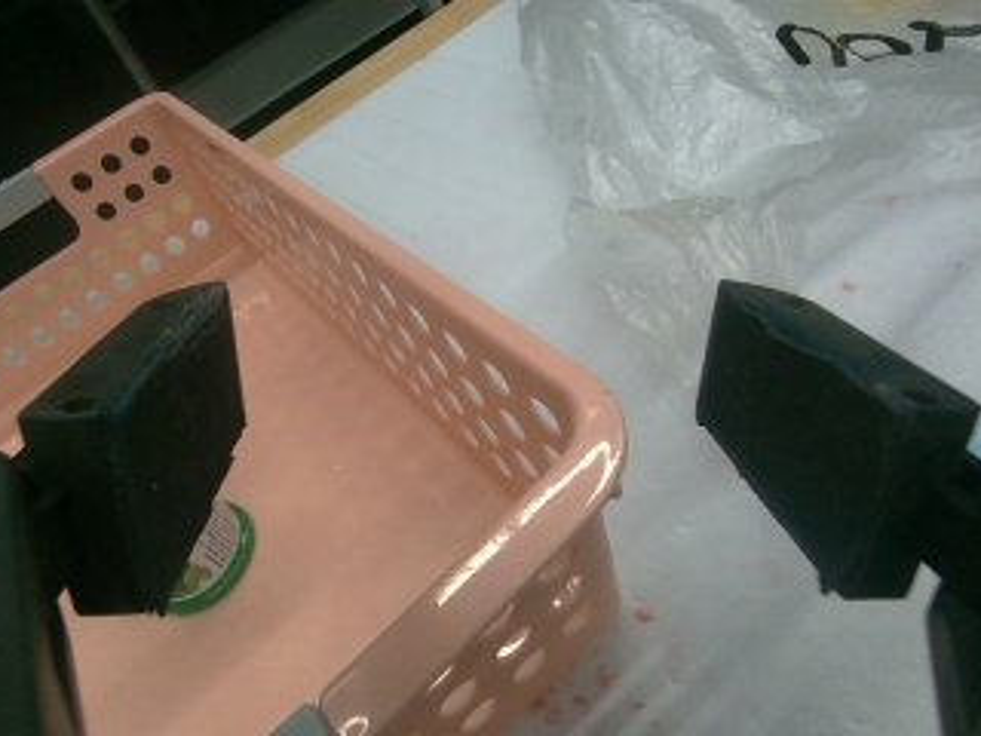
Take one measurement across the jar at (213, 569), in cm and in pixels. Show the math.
True size ≈ 3.5 cm
Endpoints: (191, 615), (243, 511)
Apparent size = √((243 - 191)² + (615 - 511)²) = 116 px
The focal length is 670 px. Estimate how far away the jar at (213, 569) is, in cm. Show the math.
Distance from the camera = focal length · true size / apparent size = 670 · 3.5 / 116 = 20.2 cm
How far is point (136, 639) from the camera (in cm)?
20.8
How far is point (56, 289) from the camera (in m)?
0.306
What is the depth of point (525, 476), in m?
0.169
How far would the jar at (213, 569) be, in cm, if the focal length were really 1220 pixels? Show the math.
Distance from the camera = focal length · true size / apparent size = 1220 · 3.5 / 116 = 36.8 cm
